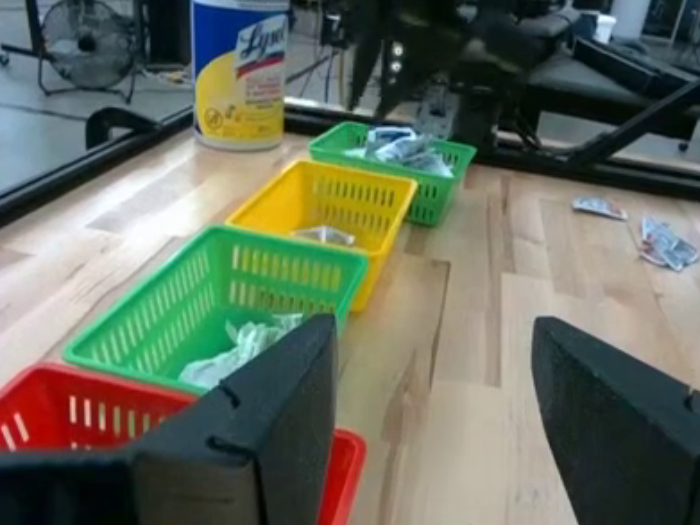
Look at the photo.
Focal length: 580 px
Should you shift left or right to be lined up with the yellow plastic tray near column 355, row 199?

Left.

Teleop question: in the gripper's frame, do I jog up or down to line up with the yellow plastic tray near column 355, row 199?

Down.

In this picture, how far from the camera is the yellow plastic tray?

53.3 cm.

